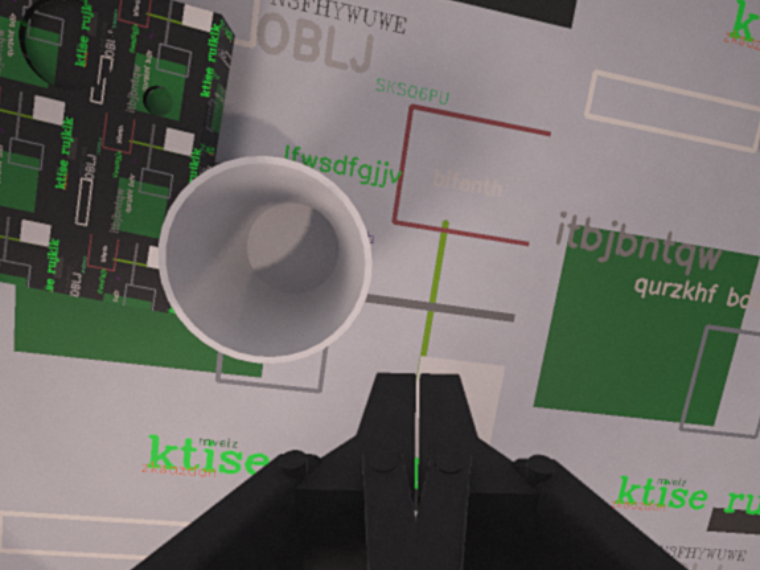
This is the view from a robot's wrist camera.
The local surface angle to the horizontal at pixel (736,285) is 0°.
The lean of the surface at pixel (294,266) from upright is 90°.
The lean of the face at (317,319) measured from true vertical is 8°.
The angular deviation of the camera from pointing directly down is 9°.
